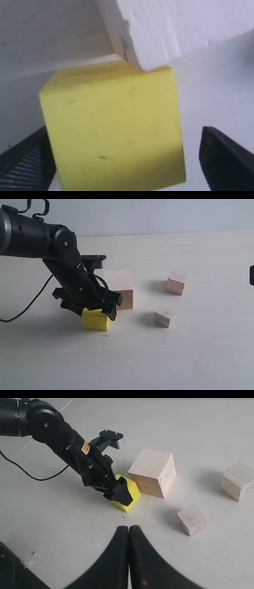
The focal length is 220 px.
Prompt: Of the two, the yellow cube located at (116,128) and the point at (145,14), which one is farther back?
Response: the yellow cube located at (116,128)

Prompt: the depth at the big cube located at (189,17)?
Response: 7.0cm

Prompt: How far is the point at (30,36) from where the picture was taken?
Response: 13.6cm

Prompt: How far off is the point at (60,7) from whoever took this picture?
Response: 13.4cm

Prompt: How far apart are the yellow cube located at (116,128) and the big cube located at (189,17) in real space, point to point?
Response: 5.4cm

Prompt: Can you measure the point at (145,14) to the point at (169,121)?
Response: 5.2cm

